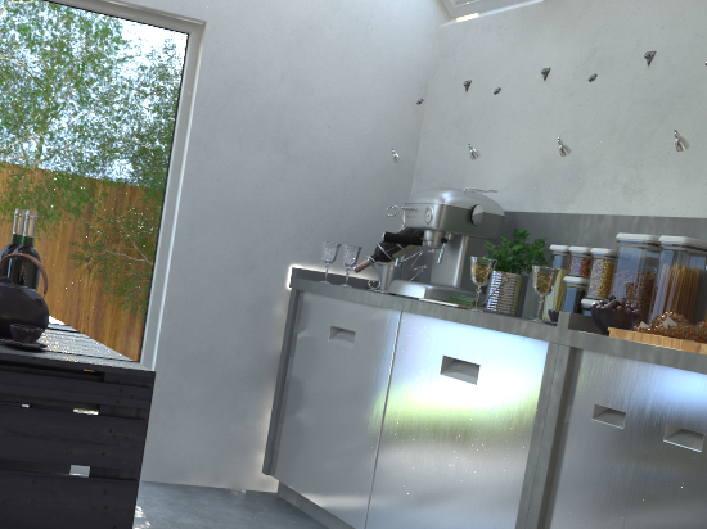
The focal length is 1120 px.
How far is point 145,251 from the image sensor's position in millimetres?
5127

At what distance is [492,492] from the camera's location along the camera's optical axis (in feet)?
12.3

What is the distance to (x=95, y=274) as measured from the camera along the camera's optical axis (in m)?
5.03

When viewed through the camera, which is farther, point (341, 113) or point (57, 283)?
point (341, 113)

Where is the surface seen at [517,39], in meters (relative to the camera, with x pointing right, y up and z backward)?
(0.70, 0.96, -5.05)

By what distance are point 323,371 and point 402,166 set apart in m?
1.20

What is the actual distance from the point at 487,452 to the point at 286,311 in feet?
5.87

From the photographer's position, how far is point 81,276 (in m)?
5.00

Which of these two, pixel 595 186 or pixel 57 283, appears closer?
pixel 595 186

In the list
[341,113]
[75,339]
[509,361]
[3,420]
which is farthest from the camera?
[341,113]

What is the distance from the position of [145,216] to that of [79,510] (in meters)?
2.65

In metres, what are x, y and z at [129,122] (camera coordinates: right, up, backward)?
(-1.01, 0.64, -5.06)

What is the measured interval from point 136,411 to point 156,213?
2.55m

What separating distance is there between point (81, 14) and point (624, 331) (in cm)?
282

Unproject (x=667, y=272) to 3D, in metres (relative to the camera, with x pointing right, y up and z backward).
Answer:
(1.01, -0.03, -3.83)

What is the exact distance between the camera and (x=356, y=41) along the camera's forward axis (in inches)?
215

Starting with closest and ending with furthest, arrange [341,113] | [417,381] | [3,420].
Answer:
[3,420]
[417,381]
[341,113]

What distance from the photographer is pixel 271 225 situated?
17.5ft

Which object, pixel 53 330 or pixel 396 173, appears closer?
pixel 53 330

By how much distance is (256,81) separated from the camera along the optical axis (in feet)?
17.2

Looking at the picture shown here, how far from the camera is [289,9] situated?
530 cm

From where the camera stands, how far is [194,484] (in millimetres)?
5226

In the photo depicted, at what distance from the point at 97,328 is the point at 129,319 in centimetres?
16
